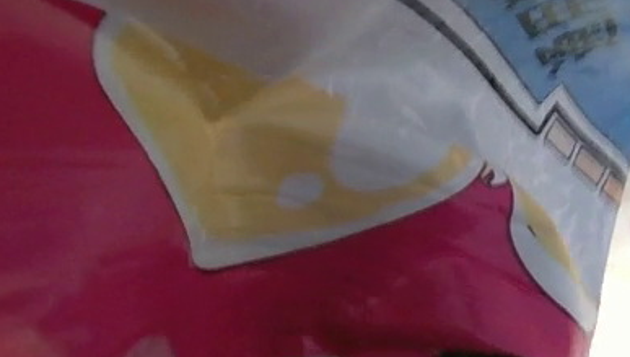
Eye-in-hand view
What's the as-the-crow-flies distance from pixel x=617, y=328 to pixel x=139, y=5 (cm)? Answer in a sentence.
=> The actual distance between pixel x=617, y=328 and pixel x=139, y=5 is close to 16.0 centimetres.
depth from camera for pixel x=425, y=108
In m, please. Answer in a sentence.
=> The camera is separated from pixel x=425, y=108 by 0.157 metres.
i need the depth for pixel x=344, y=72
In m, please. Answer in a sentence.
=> Seen from the camera, pixel x=344, y=72 lies at a depth of 0.159 metres.
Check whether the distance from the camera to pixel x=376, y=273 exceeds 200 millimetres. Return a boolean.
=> false
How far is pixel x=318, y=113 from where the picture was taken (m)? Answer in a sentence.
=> Measured from the camera, pixel x=318, y=113 is 0.161 metres away.
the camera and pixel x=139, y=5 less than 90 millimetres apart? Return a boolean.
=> false
